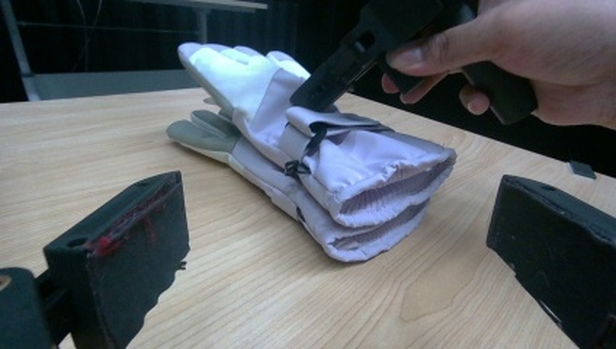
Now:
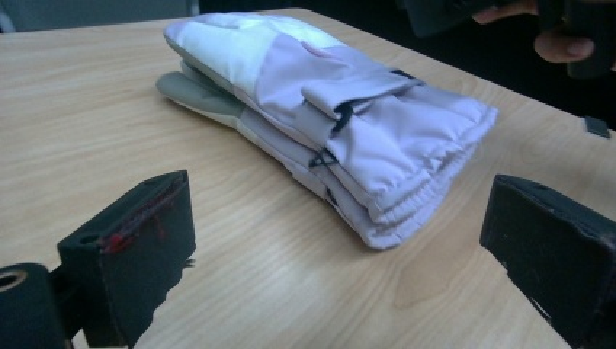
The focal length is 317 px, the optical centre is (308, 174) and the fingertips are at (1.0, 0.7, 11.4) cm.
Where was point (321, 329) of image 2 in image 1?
[331, 338]
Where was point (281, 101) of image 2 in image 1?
[274, 130]
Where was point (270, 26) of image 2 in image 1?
[274, 64]
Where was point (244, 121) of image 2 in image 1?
[235, 155]
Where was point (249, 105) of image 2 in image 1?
[243, 133]
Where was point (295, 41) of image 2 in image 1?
[293, 77]
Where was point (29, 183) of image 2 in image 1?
[58, 213]
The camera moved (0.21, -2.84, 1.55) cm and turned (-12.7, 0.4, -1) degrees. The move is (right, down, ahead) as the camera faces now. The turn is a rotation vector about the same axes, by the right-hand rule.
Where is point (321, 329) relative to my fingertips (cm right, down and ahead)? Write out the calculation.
In image 1: (331, 338)
Lens distortion: small
Corrected for the turn = (331, 338) rotated by (12.7, -0.4, 1) degrees = (325, 257)
Disparity in y = 257 − 329 = -72 px
Pixels from centre = 257 − 174 = 83 px
Depth = (focal length × move down − pixels from centre × move ahead) / disparity = (317 × (-2.84) − 83 × 1.55) / (-72) = (-900.28 − 128.65) / (-72) = -1028.93 / (-72) = 14.3 cm
Right of the camera = (x − centre x) × depth / focal length = (321 − 308) × 14.3 / 317 = 0.6 cm
Down from the camera = (y − centre y) × depth / focal length = (329 − 174) × 14.3 / 317 = 7.0 cm
From the fingertips = (right, down, depth) − fingertips = (0.6, 7.0, 14.3) − (1.0, 0.7, 11.4) = (-0.4, 6.3, 2.9) cm
Between the fingers? no
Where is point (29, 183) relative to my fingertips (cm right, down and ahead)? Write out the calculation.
In image 1: (58, 213)
Lens distortion: small
Corrected for the turn = (58, 213) rotated by (12.7, -0.4, 1) degrees = (55, 138)
Disparity in y = 138 − 183 = -45 px
Pixels from centre = 138 − 174 = -36 px
Depth = (focal length × move down − pixels from centre × move ahead) / disparity = (317 × (-2.84) − (-36) × 1.55) / (-45) = (-900.28 − (-55.8)) / (-45) = -844.48 / (-45) = 18.8 cm
Right of the camera ≈ -16.7 cm
Down from the camera ≈ 0.5 cm
From the fingertips = (right, down, depth) − fingertips = (-16.7, 0.5, 18.8) − (1.0, 0.7, 11.4) = (-17.7, -0.2, 7.4) cm
Between the fingers? no
